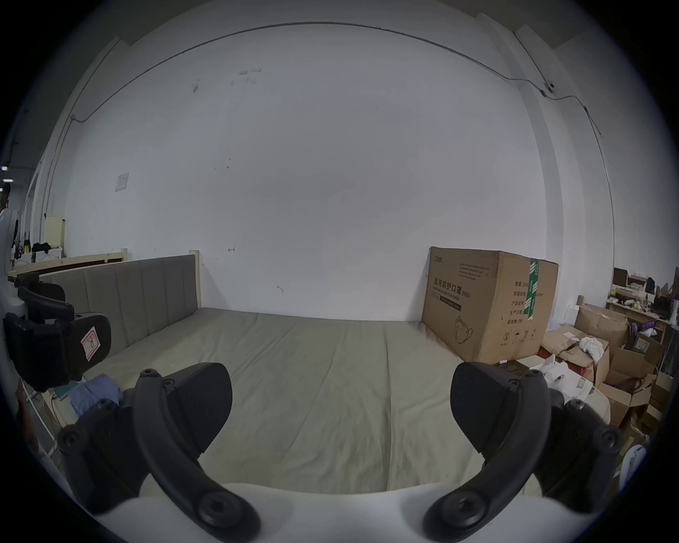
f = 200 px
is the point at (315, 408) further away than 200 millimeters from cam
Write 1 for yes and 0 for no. 1
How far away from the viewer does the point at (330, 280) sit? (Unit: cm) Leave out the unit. 118.4
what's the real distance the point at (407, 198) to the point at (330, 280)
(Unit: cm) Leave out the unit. 69.2
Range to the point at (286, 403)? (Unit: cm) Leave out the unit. 47.1
